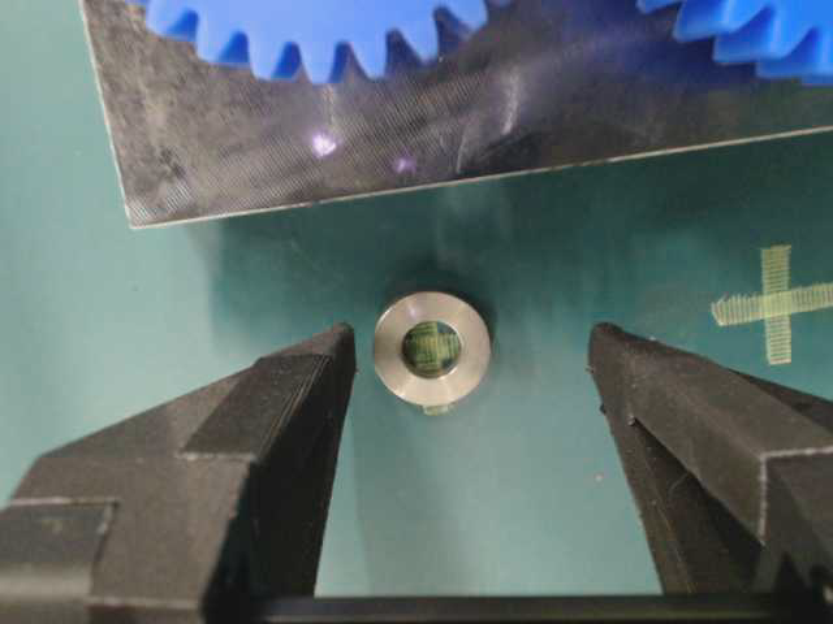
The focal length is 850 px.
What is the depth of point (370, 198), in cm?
16.5
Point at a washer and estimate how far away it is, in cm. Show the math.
Location: (437, 390)
Edge pixels: (374, 349), (490, 349)
Size in the image = 490 − 374 = 116 px
Physical size ≈ 2.3 cm
Distance from the camera = focal length × physical size ÷ size in the image = 850 × 2.3 ÷ 116 = 16.9 cm
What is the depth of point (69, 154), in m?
0.16
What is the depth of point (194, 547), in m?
0.07
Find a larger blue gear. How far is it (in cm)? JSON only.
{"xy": [782, 35], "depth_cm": 10.0}
